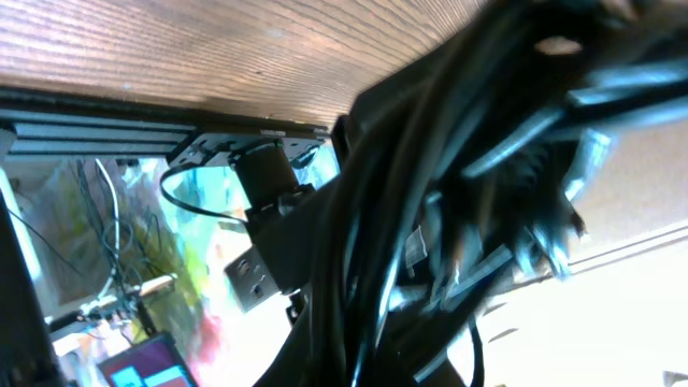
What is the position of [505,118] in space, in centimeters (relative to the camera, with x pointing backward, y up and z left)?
(-10.7, 2.3, -4.9)

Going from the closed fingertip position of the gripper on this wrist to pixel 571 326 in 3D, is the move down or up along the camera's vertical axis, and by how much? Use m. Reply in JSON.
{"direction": "down", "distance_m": 0.263}

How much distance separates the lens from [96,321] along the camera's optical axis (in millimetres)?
1138

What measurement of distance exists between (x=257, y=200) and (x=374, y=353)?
1.089ft

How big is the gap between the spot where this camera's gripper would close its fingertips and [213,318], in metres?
1.410

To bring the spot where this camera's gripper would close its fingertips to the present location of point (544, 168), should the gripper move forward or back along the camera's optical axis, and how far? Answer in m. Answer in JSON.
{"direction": "forward", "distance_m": 0.034}

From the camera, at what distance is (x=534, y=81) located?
0.334 feet

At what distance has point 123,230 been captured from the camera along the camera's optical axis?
44.49 inches

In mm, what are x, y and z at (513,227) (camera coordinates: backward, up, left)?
(-142, -14, -69)

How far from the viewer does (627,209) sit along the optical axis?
27.63 inches

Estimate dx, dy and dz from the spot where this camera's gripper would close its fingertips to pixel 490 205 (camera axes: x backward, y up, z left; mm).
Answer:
(-40, 29, -57)

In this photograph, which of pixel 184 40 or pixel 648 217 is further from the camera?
pixel 648 217

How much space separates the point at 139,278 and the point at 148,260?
0.230ft

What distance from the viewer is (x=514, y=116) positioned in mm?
106

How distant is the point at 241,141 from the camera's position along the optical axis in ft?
1.218

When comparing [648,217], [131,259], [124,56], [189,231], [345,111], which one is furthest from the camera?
[189,231]

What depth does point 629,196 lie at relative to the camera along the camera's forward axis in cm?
69.8

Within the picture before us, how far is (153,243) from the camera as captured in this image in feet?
4.624

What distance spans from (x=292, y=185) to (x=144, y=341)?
4.064 ft

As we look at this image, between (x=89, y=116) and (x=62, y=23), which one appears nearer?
(x=62, y=23)

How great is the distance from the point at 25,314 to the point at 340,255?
0.218m

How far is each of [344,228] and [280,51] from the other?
0.886 ft

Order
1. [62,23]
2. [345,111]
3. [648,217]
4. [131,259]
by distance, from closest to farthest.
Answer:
1. [62,23]
2. [345,111]
3. [648,217]
4. [131,259]

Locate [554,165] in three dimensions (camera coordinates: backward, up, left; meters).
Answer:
(-0.127, 0.011, -0.077)

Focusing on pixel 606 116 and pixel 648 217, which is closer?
pixel 606 116

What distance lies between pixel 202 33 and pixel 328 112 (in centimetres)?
25.3

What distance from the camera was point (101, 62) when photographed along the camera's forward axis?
0.750 feet
